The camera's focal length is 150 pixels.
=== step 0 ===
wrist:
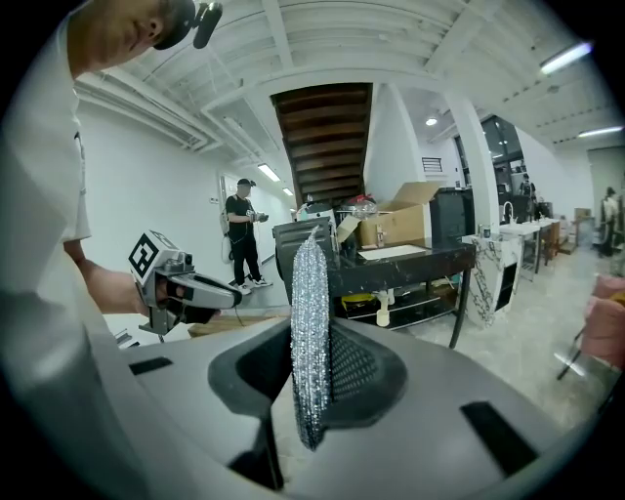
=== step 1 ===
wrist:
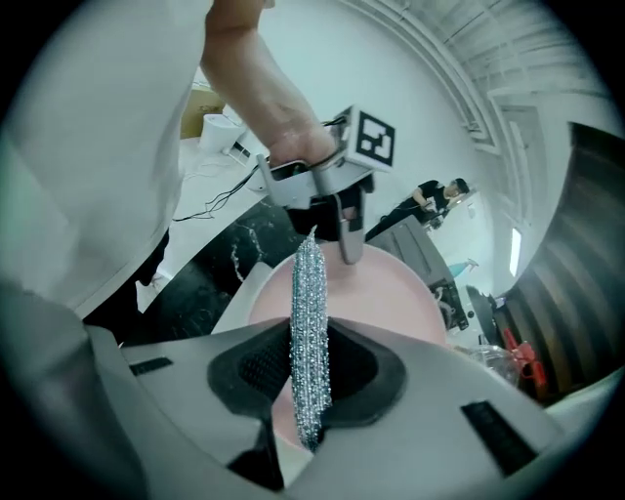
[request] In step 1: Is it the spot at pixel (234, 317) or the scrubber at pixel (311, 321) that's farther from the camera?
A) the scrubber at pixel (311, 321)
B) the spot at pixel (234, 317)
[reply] B) the spot at pixel (234, 317)
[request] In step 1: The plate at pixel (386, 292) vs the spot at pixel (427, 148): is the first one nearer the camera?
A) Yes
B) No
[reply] A) Yes
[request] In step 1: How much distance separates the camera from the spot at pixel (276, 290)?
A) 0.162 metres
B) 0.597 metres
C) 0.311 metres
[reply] A) 0.162 metres
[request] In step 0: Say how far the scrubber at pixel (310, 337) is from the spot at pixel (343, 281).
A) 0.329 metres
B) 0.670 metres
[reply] B) 0.670 metres
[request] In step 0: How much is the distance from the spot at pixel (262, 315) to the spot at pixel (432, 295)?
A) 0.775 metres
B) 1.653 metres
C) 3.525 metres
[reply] B) 1.653 metres
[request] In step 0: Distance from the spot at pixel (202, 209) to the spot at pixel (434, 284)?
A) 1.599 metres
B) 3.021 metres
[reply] B) 3.021 metres
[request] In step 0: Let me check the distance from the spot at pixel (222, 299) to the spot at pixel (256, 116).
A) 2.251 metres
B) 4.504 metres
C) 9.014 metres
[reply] A) 2.251 metres
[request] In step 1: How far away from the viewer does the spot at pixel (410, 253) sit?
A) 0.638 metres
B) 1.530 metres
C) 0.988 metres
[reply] A) 0.638 metres
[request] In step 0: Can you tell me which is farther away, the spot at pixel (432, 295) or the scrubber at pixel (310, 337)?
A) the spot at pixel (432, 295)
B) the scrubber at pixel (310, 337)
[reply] A) the spot at pixel (432, 295)
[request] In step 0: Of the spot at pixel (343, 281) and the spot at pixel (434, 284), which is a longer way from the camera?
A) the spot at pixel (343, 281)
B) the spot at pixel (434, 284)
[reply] B) the spot at pixel (434, 284)
